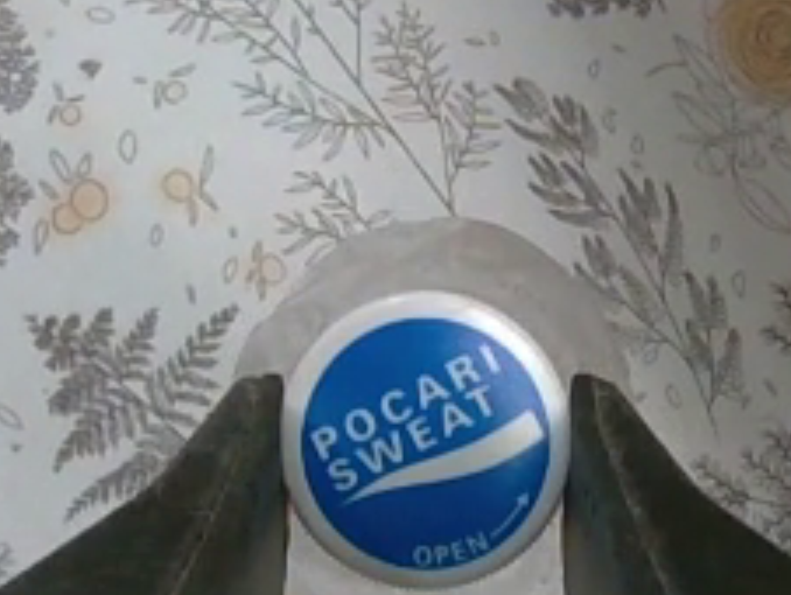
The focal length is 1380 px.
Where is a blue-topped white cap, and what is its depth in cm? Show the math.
Location: (425, 411)
Edge pixels: (425, 292), (425, 586)
Size in the image = 586 - 292 = 294 px
Physical size ~ 2.8 cm
Distance from the camera = focal length * physical size / size in the image = 1380 * 2.8 / 294 = 13.1 cm
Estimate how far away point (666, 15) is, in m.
0.396
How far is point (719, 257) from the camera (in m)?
0.382
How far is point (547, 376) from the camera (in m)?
0.133
